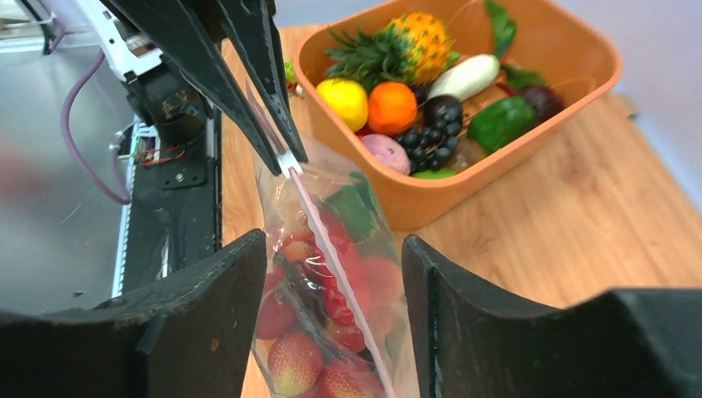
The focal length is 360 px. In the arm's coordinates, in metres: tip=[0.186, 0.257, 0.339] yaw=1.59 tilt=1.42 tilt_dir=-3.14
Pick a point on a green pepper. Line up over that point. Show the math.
Green pepper: pixel (501, 123)
Spot straight below the gripper: (326, 350)
Gap right in the image: about 0.232 m
Gap up in the image: about 0.277 m
Image right, in the arm's axes = (cos(yaw), sin(yaw)) = (cos(1.59), sin(1.59)) = (-0.019, 1.000)
Image up, in the arm's axes = (-sin(yaw), cos(yaw)) = (-1.000, -0.019)
Move = gap right * image right + gap up * image up = 0.232 * (-0.019, 1.000) + 0.277 * (-1.000, -0.019) = (-0.281, 0.227) m
New position = tip + move = (0.186, 0.257) + (-0.281, 0.227) = (-0.095, 0.484) m
Length of the move = sqrt((-0.281)^2 + 0.227^2) = 0.361 m
Lined up already (within 0.02 m)? 0.361 >= 0.02, so no
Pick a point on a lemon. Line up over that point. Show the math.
Lemon: pixel (343, 101)
Spot straight below the gripper: (326, 350)
Gap right in the image: about 0.012 m
Gap up in the image: about 0.269 m
Image right, in the arm's axes = (cos(yaw), sin(yaw)) = (cos(1.59), sin(1.59)) = (-0.019, 1.000)
Image up, in the arm's axes = (-sin(yaw), cos(yaw)) = (-1.000, -0.019)
Move = gap right * image right + gap up * image up = 0.012 * (-0.019, 1.000) + 0.269 * (-1.000, -0.019) = (-0.269, 0.007) m
New position = tip + move = (0.186, 0.257) + (-0.269, 0.007) = (-0.083, 0.264) m
Length of the move = sqrt((-0.269)^2 + 0.007^2) = 0.269 m
Lined up already (within 0.02 m)? 0.269 >= 0.02, so no
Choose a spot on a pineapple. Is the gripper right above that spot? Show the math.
Pineapple: pixel (414, 37)
Spot straight below the gripper: (326, 350)
Gap right in the image: about 0.102 m
Gap up in the image: about 0.348 m
Image right, in the arm's axes = (cos(yaw), sin(yaw)) = (cos(1.59), sin(1.59)) = (-0.019, 1.000)
Image up, in the arm's axes = (-sin(yaw), cos(yaw)) = (-1.000, -0.019)
Move = gap right * image right + gap up * image up = 0.102 * (-0.019, 1.000) + 0.348 * (-1.000, -0.019) = (-0.350, 0.095) m
New position = tip + move = (0.186, 0.257) + (-0.350, 0.095) = (-0.164, 0.352) m
Length of the move = sqrt((-0.350)^2 + 0.095^2) = 0.363 m
Lined up (within 0.02 m)? 0.363 >= 0.02, so no
